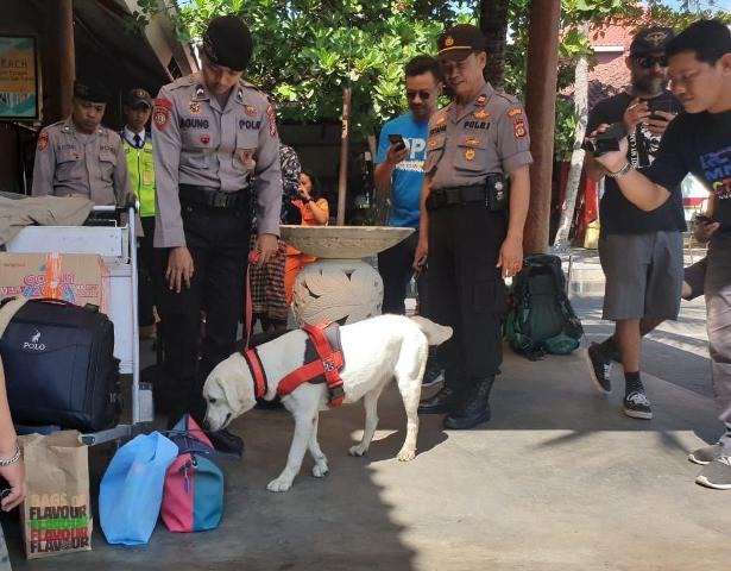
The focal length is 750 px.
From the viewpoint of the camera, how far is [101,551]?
279 cm

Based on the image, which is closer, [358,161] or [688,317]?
[688,317]

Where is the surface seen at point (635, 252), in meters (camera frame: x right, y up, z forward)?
(1.65, 0.20, 4.59)

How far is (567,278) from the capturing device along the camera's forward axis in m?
7.75

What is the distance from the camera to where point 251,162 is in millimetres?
3873

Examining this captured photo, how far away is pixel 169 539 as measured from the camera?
2.91m

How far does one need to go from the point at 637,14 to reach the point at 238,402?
14009mm

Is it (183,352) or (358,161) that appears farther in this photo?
(358,161)

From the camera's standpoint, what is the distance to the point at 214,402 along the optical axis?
3.31 metres

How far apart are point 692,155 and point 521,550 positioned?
6.99 feet

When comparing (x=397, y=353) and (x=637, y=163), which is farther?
(x=637, y=163)

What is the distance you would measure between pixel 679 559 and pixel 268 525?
1.58 meters

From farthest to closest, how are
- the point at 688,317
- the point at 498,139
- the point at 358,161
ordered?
the point at 358,161, the point at 688,317, the point at 498,139

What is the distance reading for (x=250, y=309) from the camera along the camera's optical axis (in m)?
4.22

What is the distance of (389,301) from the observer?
17.7 feet

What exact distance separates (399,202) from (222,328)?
188cm

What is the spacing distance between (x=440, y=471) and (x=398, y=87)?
282 inches

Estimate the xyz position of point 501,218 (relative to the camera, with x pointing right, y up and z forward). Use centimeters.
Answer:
(78, 39, 433)

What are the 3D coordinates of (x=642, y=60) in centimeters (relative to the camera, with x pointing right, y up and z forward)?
(166, 135, 450)

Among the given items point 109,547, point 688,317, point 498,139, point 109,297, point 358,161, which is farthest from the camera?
point 358,161

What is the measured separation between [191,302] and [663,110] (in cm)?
296

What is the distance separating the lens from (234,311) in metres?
3.98

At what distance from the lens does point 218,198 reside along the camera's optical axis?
3.76m
